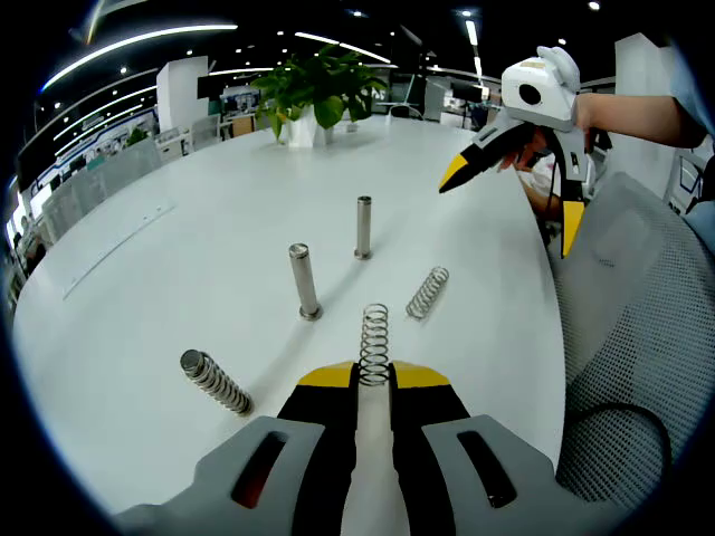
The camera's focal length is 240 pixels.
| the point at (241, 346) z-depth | 0.14 m. |
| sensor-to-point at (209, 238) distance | 0.24 m. |
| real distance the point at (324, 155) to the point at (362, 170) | 0.15 m. |
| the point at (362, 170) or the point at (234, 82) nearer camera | The point at (362, 170). |
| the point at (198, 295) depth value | 0.17 m. |
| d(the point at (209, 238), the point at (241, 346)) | 0.17 m. |
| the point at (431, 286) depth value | 0.18 m. |
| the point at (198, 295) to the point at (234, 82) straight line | 6.52 m. |
